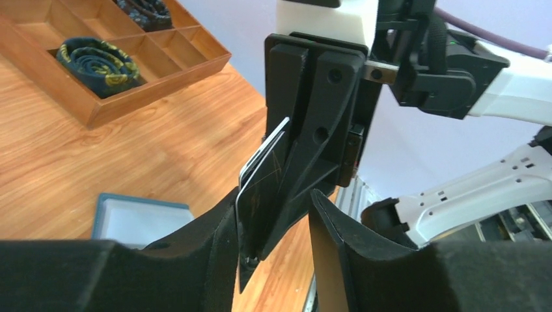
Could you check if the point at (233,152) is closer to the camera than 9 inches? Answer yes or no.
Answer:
no
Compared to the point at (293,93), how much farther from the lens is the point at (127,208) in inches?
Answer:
5.4 inches
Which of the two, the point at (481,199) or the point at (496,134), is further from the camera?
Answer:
the point at (496,134)
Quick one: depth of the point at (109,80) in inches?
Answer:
12.9 inches
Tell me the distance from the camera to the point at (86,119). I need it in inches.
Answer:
13.3 inches
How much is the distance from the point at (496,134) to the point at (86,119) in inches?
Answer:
30.6 inches
